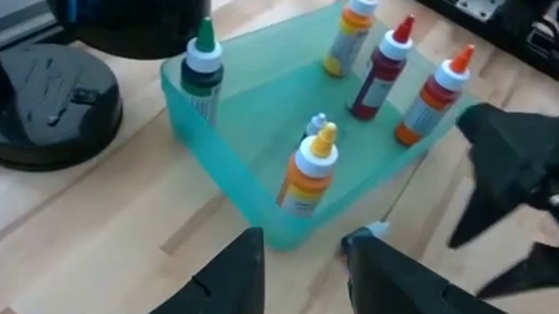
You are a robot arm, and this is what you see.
**Question:** The spot at pixel (81,304) or the spot at pixel (250,139), farther from camera?
**Answer:** The spot at pixel (250,139)

**Question:** Distance from camera to the spot at pixel (153,87): does it exceed 20 cm?
**Answer:** Yes

**Question:** Estimate the distance from the camera to the spot at pixel (67,92). Give it in centimetres. Roughly is fine.
**Answer:** About 35 cm

**Question:** Depth estimate for the spot at pixel (409,226), please. Give it in centimetres. Roughly is fine.
**Answer:** About 39 cm

**Question:** I'm checking: the spot at pixel (407,231) further than 30 cm from the camera?
**Answer:** Yes

